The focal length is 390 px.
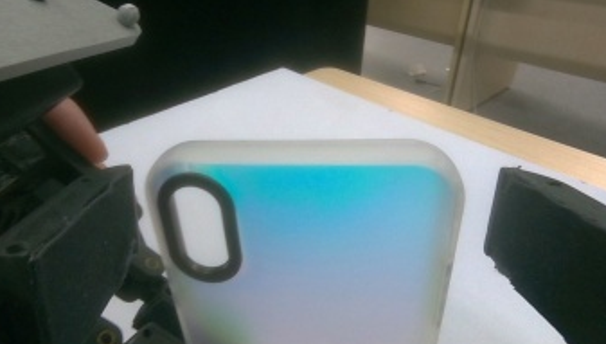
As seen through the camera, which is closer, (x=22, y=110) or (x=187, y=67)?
(x=22, y=110)

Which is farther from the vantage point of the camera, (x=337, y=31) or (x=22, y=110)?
(x=337, y=31)

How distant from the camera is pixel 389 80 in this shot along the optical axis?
219.2 centimetres

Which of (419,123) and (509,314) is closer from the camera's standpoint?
(509,314)

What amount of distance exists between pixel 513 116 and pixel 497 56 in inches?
15.10

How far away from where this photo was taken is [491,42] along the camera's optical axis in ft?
5.061

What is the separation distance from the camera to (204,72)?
1327mm

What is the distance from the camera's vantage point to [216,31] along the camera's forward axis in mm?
1302

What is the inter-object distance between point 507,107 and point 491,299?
1.896 metres

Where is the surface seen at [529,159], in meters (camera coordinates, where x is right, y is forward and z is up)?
(0.234, 0.421, 0.014)

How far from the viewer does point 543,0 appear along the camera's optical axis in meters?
1.361

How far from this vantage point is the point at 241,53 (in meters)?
1.424

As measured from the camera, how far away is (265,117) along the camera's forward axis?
1.491ft

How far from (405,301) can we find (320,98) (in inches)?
16.47

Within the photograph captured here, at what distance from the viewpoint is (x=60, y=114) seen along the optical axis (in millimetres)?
129

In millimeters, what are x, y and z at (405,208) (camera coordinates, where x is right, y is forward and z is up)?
(21, 83, -7)

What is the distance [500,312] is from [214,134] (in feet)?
1.004

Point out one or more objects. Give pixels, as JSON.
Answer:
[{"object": "case", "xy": [317, 254]}]
